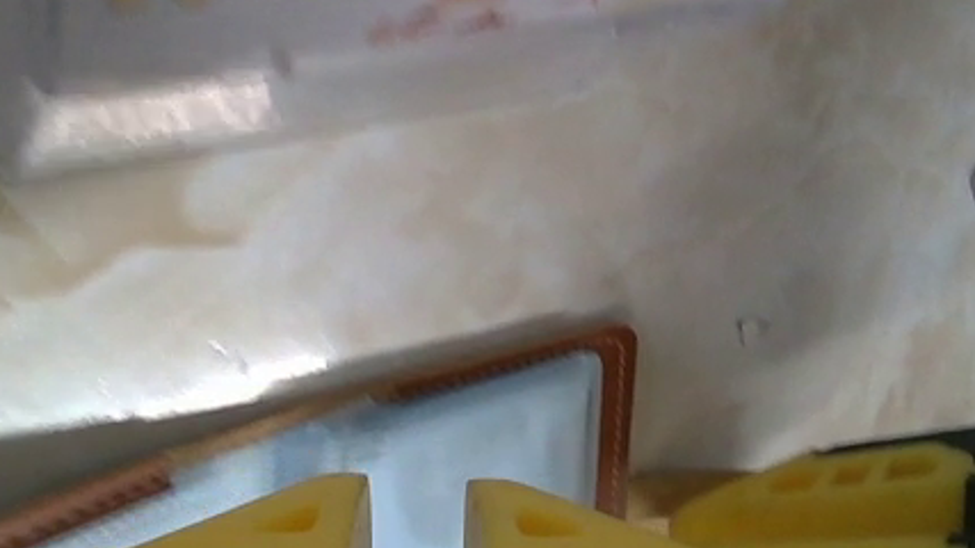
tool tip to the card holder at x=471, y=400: 2.7 in
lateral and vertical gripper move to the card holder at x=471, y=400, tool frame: right: 0.4 in, down: 1.3 in
